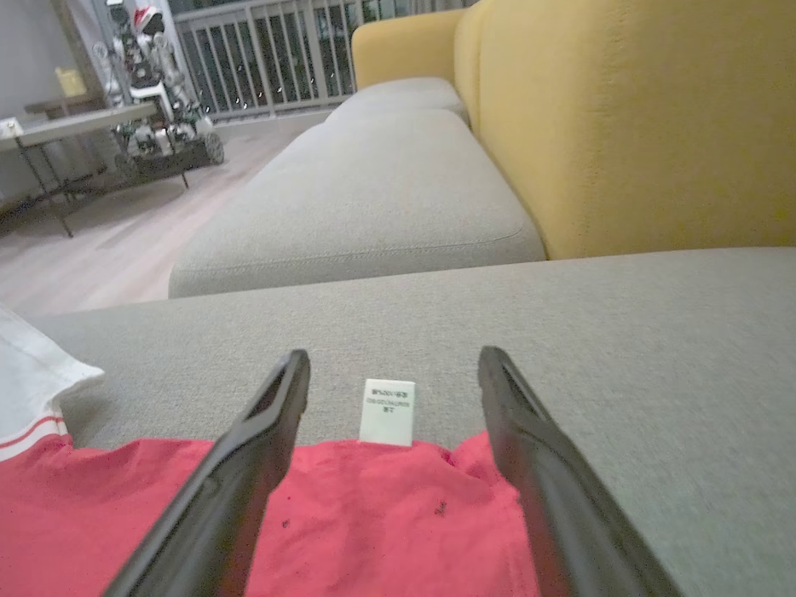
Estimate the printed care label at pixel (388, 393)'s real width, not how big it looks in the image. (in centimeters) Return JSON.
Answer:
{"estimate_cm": 2.5}
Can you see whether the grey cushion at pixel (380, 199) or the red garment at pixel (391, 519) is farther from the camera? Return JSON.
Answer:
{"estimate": "grey cushion"}
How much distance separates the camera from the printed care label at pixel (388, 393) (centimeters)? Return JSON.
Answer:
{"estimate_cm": 20.9}
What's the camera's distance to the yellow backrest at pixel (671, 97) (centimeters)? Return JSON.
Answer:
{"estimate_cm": 42.6}
